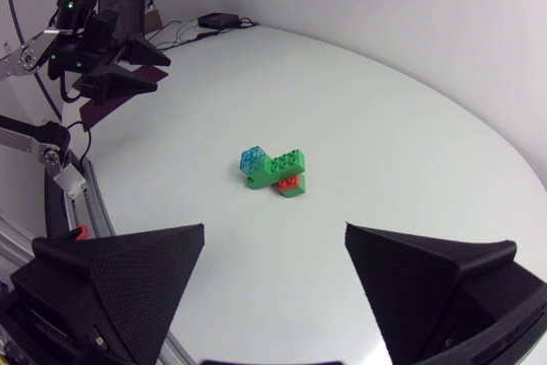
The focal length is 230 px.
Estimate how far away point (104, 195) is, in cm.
38.3
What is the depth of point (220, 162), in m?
0.420
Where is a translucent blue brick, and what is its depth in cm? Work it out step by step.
Pixel: (251, 161)
Endpoints: (240, 165), (265, 154)
Size in pixels = sqrt((265 - 240)^2 + (165 - 154)^2) = 27 px
Physical size: about 4.1 cm
Depth = focal length * physical size / size in pixels = 230 * 4.1 / 27 = 34.9 cm
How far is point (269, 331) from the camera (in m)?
0.243
